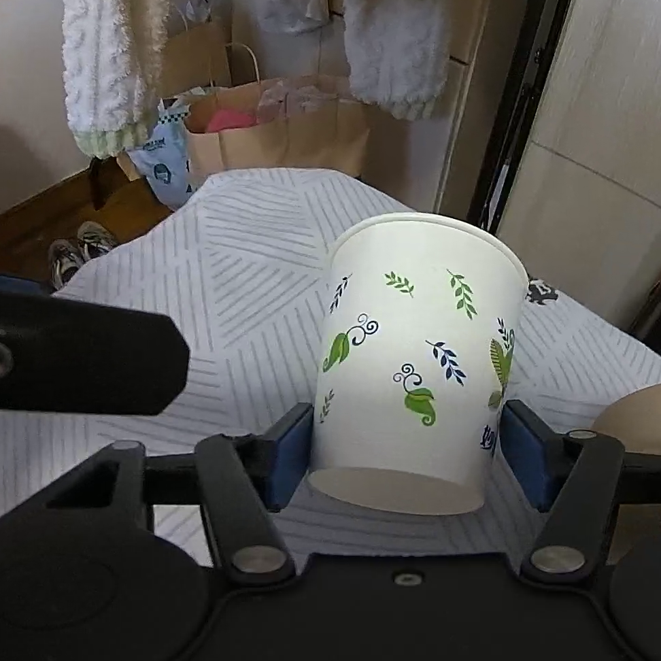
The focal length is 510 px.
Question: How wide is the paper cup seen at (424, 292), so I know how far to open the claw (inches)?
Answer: That'd be about 2 inches.

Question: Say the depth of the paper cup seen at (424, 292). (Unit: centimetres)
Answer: About 13 centimetres from the camera.

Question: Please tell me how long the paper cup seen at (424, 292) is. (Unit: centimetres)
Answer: I'd say 8 centimetres.

